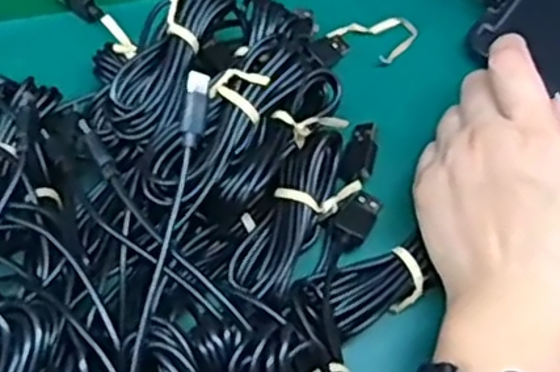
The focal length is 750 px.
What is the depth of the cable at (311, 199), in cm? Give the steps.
Edges: (366, 123), (237, 286)
Physical size ≈ 9.3 cm
Size in the image = √((366 − 237)² + (286 − 123)²) = 208 px
Depth = focal length × physical size / size in the image = 750 × 9.3 / 208 = 33.5 cm
